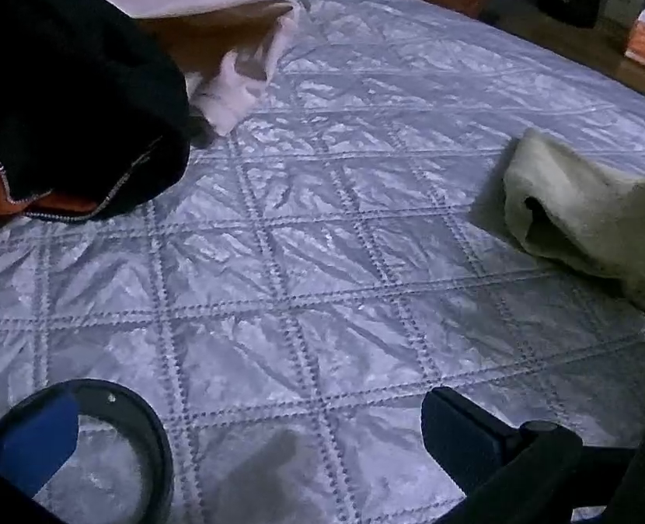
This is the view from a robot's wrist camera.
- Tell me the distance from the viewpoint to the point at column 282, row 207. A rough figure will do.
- 12 in
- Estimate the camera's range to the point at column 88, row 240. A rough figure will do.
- 10 in
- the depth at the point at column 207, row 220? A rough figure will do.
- 11 in
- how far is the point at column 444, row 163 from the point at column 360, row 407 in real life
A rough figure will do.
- 7 in
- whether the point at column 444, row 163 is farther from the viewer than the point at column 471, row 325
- Yes
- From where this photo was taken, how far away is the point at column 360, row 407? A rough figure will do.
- 9 in
